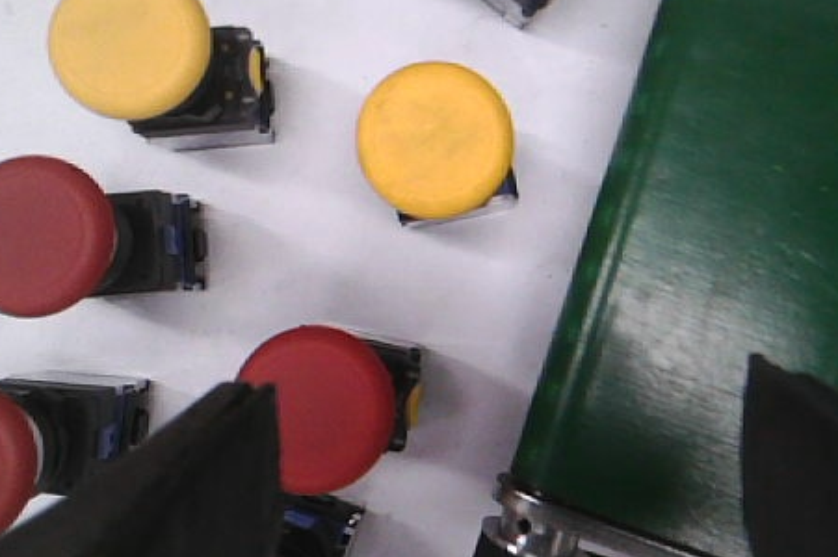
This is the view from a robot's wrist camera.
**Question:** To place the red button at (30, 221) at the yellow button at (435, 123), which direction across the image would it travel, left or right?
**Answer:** Right.

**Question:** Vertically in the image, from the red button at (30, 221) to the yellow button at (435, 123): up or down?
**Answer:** Up.

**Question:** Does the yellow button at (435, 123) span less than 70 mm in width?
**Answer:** Yes.

